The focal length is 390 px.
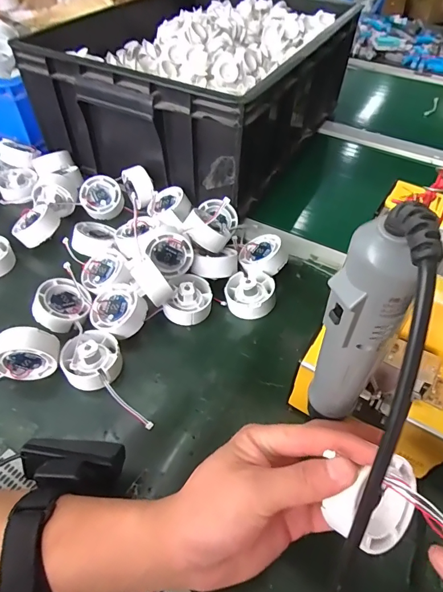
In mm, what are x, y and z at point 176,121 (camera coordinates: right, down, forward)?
(-54, -207, 468)

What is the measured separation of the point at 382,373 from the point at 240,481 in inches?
5.49

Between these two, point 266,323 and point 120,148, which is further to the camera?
point 120,148

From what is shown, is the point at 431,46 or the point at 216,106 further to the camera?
the point at 431,46

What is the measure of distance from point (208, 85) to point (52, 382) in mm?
443

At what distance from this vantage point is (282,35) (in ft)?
2.08

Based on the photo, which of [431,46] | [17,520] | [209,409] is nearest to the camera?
[17,520]

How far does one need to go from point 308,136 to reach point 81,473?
63.1 cm

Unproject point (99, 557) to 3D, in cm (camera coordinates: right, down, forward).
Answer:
(-7.0, 15.0, 22.6)

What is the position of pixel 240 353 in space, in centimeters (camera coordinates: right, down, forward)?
(1.9, 5.9, 40.0)

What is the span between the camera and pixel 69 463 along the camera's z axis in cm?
27.9

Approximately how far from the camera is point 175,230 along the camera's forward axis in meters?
0.42

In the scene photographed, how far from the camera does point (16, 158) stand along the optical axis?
60.4 centimetres

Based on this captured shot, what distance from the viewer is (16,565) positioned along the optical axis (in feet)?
0.75

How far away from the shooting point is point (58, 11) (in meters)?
0.70

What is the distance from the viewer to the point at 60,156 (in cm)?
56.4

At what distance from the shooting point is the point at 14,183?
0.56m

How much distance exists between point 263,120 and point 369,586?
1.499 ft

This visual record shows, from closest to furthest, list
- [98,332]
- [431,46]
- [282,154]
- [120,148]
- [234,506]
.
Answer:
[234,506], [98,332], [120,148], [282,154], [431,46]

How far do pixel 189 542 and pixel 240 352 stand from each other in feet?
0.67

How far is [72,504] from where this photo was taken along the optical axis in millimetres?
251

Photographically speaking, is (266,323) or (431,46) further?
(431,46)

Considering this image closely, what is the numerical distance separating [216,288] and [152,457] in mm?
186
